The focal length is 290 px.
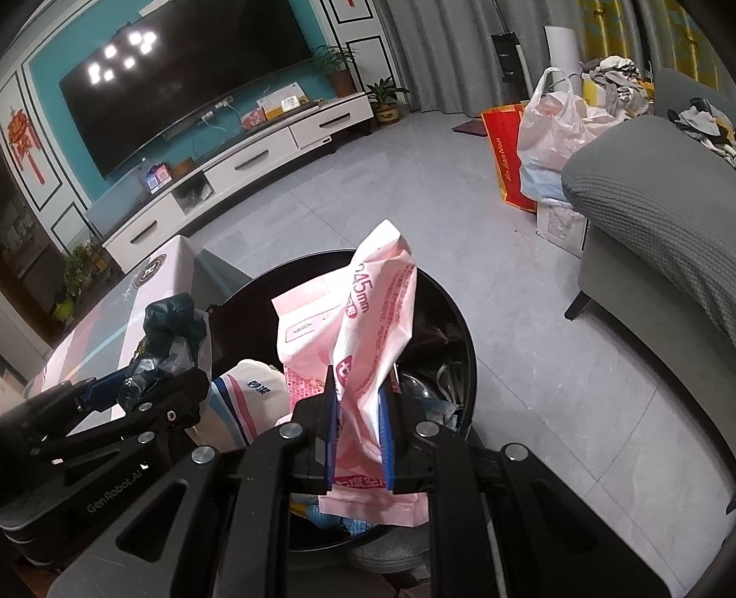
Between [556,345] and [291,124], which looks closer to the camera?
[556,345]

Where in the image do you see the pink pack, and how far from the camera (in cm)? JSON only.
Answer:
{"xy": [365, 324], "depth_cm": 11.3}

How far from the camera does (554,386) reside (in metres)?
0.494

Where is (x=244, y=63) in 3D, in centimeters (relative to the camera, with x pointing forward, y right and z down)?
(133.4, -81.1, -158.1)

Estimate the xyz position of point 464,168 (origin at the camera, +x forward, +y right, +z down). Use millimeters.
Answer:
(1199, 448, -603)

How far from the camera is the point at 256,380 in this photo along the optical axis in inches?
8.10

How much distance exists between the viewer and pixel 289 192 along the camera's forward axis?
61.21 inches

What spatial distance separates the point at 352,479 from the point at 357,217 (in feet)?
3.637

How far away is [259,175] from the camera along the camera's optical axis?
165.4 centimetres

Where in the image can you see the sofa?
(649, 220)

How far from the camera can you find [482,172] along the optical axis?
3.722 feet

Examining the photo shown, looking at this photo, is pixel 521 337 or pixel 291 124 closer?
pixel 521 337

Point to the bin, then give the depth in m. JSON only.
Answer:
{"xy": [455, 315], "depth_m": 0.167}

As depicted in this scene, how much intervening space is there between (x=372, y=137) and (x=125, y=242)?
6.018ft

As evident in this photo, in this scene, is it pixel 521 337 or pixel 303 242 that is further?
pixel 303 242

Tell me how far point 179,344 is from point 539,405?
596mm

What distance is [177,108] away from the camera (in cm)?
128.9

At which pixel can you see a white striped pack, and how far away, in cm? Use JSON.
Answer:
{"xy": [252, 400], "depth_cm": 19.0}

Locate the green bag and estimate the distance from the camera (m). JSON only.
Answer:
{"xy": [171, 324], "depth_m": 0.132}

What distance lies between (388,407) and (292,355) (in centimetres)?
6.1

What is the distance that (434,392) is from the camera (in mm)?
238

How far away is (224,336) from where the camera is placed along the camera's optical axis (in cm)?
23.5
